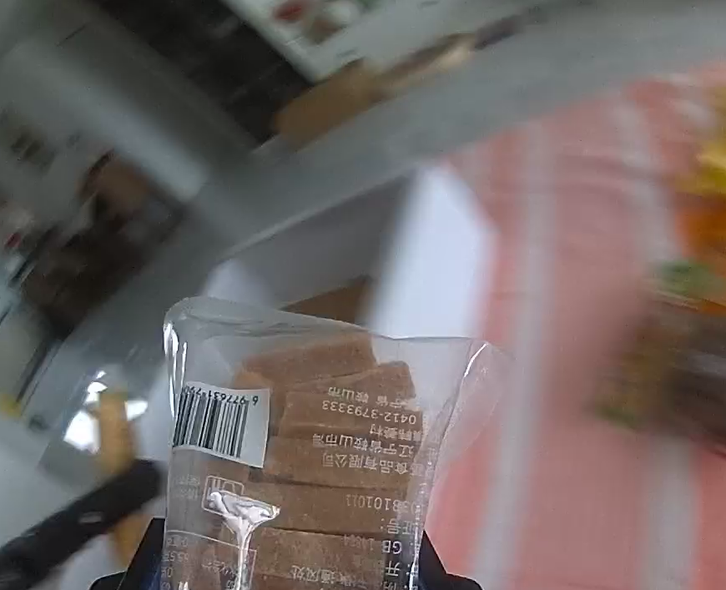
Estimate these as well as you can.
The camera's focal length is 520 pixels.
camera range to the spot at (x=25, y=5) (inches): 115.2
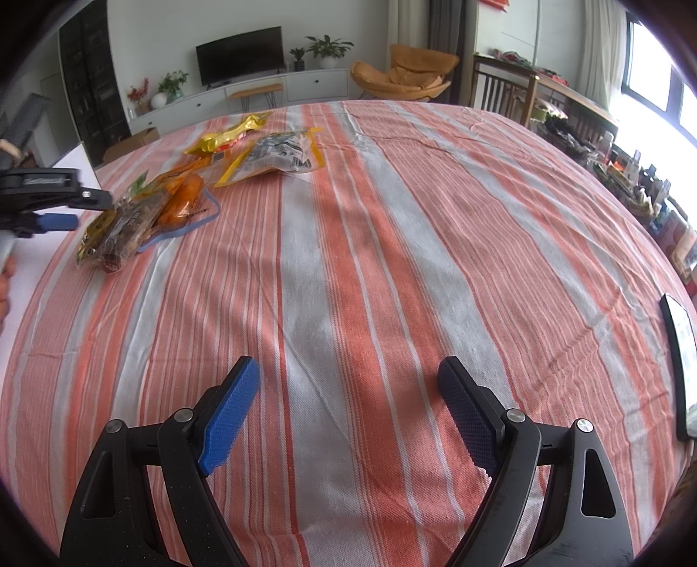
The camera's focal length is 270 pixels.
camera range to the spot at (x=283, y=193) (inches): 8.4
